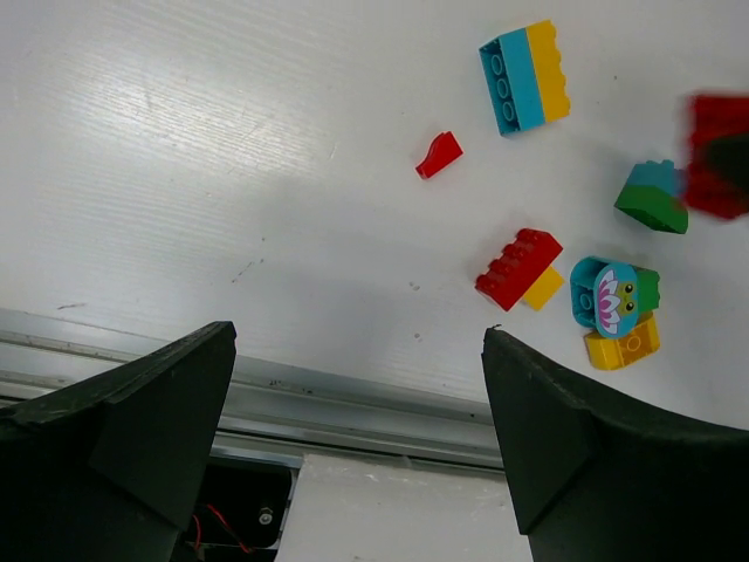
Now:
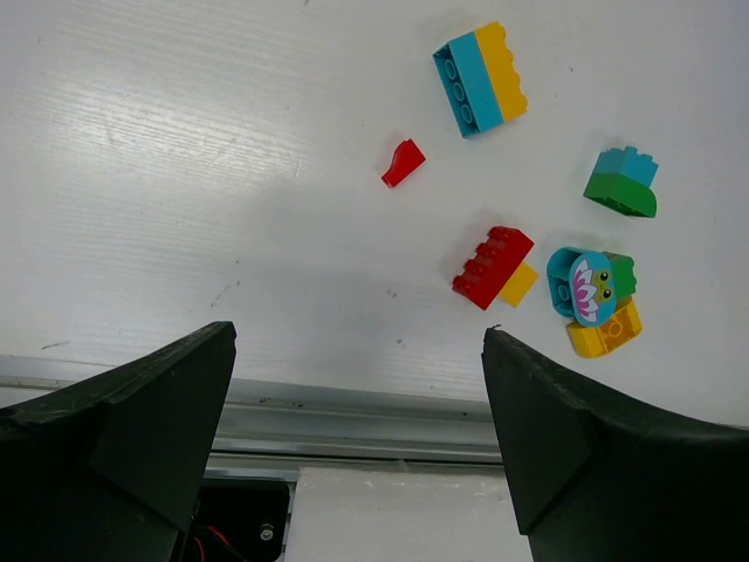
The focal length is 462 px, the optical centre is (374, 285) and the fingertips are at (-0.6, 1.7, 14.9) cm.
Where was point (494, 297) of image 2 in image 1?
[517, 300]
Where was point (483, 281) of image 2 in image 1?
[508, 282]
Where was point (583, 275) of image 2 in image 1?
[608, 286]
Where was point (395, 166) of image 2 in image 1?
[431, 158]
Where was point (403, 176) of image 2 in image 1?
[438, 168]
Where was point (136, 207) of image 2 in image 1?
[167, 174]
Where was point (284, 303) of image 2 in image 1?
[305, 287]
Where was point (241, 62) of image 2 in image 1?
[287, 37]
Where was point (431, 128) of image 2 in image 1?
[471, 122]
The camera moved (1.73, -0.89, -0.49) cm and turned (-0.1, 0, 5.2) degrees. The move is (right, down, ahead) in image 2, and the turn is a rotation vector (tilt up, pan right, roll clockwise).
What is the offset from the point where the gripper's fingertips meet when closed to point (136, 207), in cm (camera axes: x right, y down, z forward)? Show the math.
In image 1: (167, 174)
Lens distortion: small
Corrected for the turn = (167, 174) rotated by (0.1, 0, -5.2) degrees = (158, 192)
Shift in x = 158 − 136 = 22 px
Pixels from centre = 158 − 374 = -216 px
Depth = (focal length × move right − pixels from centre × move ahead) ÷ shift = (462 × 1.73 − (-216) × (-0.49)) ÷ 22 = (799.26 − 105.84) ÷ 22 = 693.42 ÷ 22 = 31.5 cm
Right of the camera ≈ -16.4 cm
Down from the camera ≈ -5.3 cm
From the fingertips = (right, down, depth) − fingertips = (-16.4, -5.3, 31.5) − (-0.6, 1.7, 14.9) = (-15.8, -7.0, 16.6) cm
If I closed now, would that point be between the fingertips? no
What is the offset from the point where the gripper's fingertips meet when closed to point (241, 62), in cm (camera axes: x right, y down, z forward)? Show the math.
In image 1: (287, 37)
Lens distortion: small
Corrected for the turn = (287, 37) rotated by (0.1, 0, -5.2) degrees = (265, 45)
Shift in x = 265 − 241 = 24 px
Pixels from centre = 265 − 374 = -109 px
Depth = (focal length × move right − pixels from centre × move ahead) ÷ shift = (462 × 1.73 − (-109) × (-0.49)) ÷ 24 = (799.26 − 53.41) ÷ 24 = 745.85 ÷ 24 = 31.1 cm
Right of the camera ≈ -9.1 cm
Down from the camera ≈ -15.2 cm
From the fingertips = (right, down, depth) − fingertips = (-9.1, -15.2, 31.1) − (-0.6, 1.7, 14.9) = (-8.5, -16.9, 16.2) cm
If I closed now, would that point be between the fingertips? no
